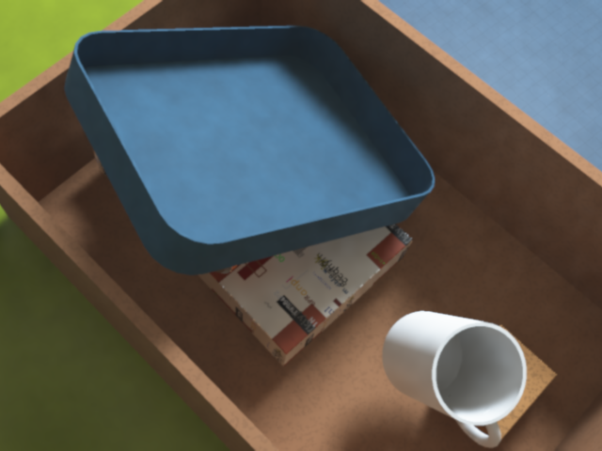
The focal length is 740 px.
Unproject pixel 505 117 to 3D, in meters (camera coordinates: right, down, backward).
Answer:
(0.196, -0.103, -0.715)

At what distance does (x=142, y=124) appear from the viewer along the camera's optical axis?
66.3cm

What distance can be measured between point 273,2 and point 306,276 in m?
0.344

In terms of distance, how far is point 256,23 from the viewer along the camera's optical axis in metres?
0.919

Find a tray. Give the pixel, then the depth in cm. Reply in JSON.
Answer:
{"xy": [241, 141], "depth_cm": 70.7}

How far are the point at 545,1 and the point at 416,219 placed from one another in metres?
1.257

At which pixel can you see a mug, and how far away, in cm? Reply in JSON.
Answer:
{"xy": [463, 371], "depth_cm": 70.5}

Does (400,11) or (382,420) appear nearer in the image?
(382,420)

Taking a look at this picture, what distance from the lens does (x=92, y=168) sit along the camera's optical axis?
0.837m

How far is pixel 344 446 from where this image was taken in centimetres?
73.3

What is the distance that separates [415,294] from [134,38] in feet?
1.293

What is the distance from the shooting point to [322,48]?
822mm

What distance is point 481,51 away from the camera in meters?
1.786

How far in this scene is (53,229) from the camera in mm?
625

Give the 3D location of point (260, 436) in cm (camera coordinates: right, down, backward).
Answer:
(-3.2, 16.3, -56.8)

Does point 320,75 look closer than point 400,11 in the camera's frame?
Yes

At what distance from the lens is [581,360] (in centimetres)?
78.9

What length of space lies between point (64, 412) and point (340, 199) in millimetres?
347

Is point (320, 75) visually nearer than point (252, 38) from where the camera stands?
No
